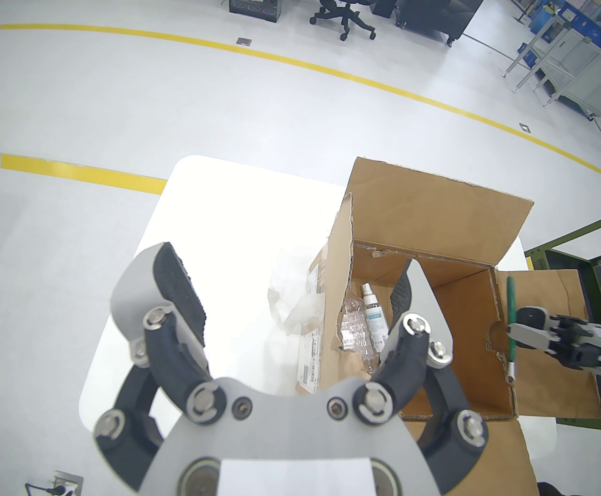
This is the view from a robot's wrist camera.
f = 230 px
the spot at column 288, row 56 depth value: 180.9 centimetres.
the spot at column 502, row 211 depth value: 33.2 centimetres.
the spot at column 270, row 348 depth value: 42.1 centimetres.
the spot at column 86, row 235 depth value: 101.2 centimetres.
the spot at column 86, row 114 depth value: 125.8 centimetres.
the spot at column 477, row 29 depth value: 283.4 centimetres.
